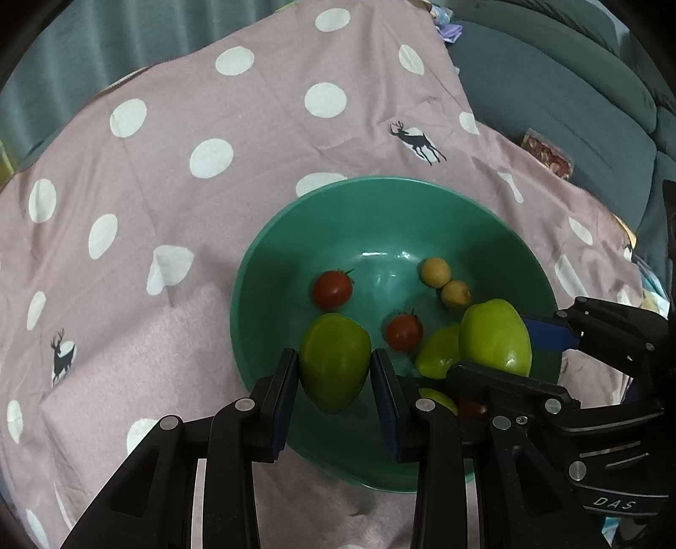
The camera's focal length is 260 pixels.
what depth is the spot at (417, 107) at
I need it in cm. I'd say 36.2 centimetres.
Roughly how much farther back than the spot at (159, 313) is the spot at (501, 151) in cm? Looks like 22.4 centimetres.
Which is nearest the camera out of the spot at (512, 178) and the spot at (192, 288)? I'd say the spot at (192, 288).
Who's farther from the camera here, the spot at (470, 439) or the spot at (453, 258)? The spot at (453, 258) sits farther back.
Say how far the spot at (192, 288) is from the spot at (501, 151). I need it in cm. Around 58.6 centimetres, point to point.
I want to know how far the spot at (470, 439) is from the spot at (453, 258). I need it in cm. About 18.4 centimetres apart.
